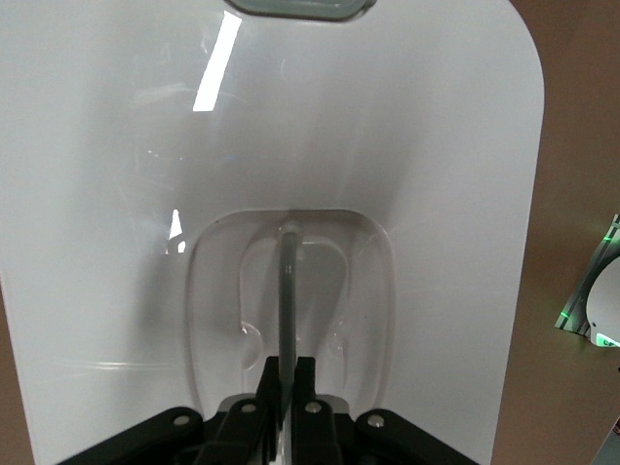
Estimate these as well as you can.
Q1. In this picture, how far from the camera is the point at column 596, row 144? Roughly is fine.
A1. 50 cm

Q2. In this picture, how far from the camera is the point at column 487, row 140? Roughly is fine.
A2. 17 cm

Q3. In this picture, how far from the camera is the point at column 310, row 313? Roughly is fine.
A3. 17 cm

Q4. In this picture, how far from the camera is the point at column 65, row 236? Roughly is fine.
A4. 15 cm

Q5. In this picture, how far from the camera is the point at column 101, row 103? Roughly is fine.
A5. 15 cm

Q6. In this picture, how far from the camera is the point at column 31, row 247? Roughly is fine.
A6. 15 cm

